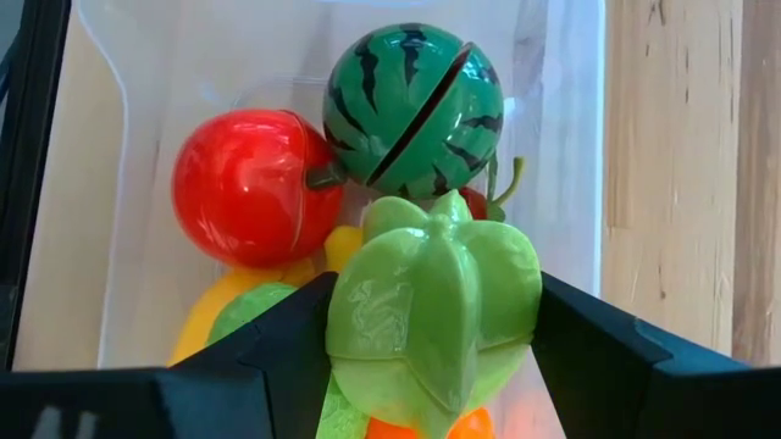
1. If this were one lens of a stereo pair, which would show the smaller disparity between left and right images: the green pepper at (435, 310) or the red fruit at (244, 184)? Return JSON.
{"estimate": "the red fruit"}
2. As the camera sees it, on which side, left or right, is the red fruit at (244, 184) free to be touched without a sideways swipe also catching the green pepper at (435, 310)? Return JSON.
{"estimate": "left"}
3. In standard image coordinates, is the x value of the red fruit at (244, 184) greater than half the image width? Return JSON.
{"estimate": "no"}
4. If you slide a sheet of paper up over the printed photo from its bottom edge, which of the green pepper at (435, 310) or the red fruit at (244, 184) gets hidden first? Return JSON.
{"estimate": "the green pepper"}
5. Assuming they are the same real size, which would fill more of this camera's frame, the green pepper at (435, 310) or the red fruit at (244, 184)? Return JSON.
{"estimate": "the green pepper"}
